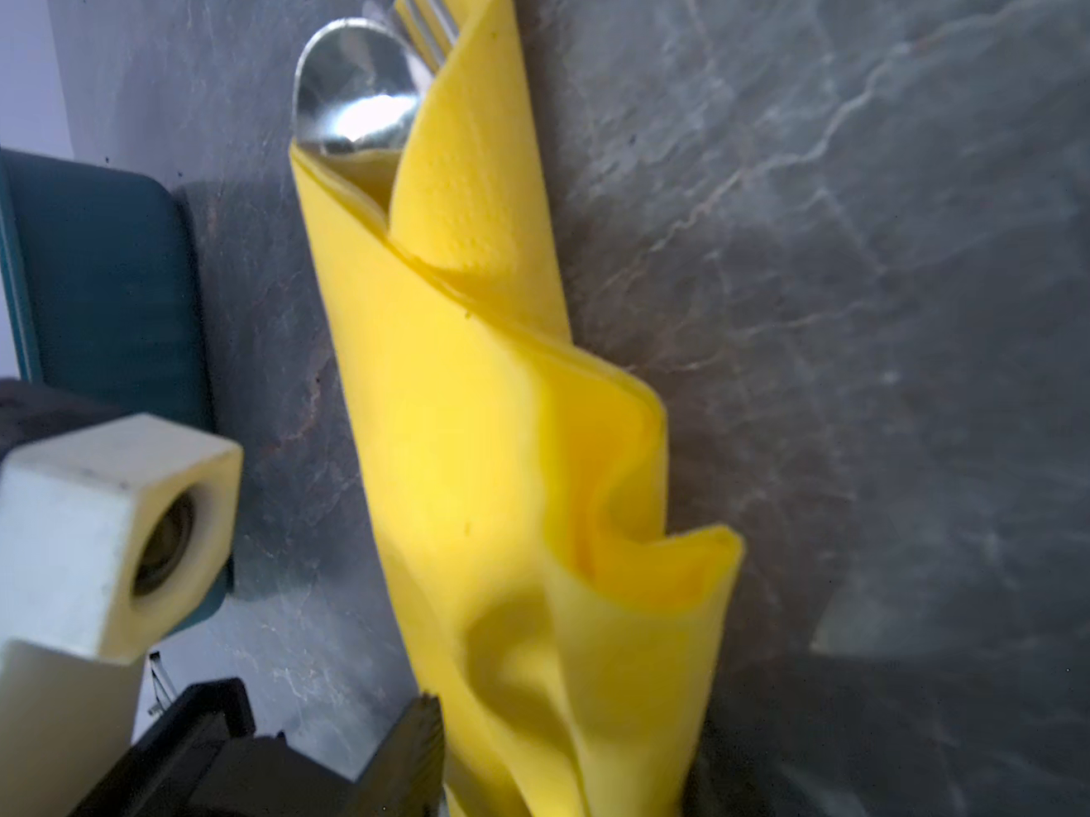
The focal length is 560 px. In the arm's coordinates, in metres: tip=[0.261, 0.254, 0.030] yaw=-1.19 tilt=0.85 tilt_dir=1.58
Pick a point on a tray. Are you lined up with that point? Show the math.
Tray: at (110, 291)
Going straight down, the gripper lands at: (546, 725)
Offset right in the picture ≈ -0.248 m
Offset up in the picture ≈ 0.068 m
Picture right, in the arm's axes = (cos(yaw), sin(yaw)) = (cos(-1.19), sin(-1.19)) = (0.372, -0.928)
Picture up, in the arm's axes = (-sin(yaw), cos(yaw)) = (0.928, 0.372)
Move = offset right × picture right + offset up × picture up = -0.248 × (0.372, -0.928) + 0.068 × (0.928, 0.372) = (-0.029, 0.255) m
Target = tip + move = (0.261, 0.254) + (-0.029, 0.255) = (0.232, 0.509) m
Distance to move = √((-0.029)² + 0.255²) = 0.257 m
Lined up (within 0.02 m)? 0.257 ≥ 0.02, so no
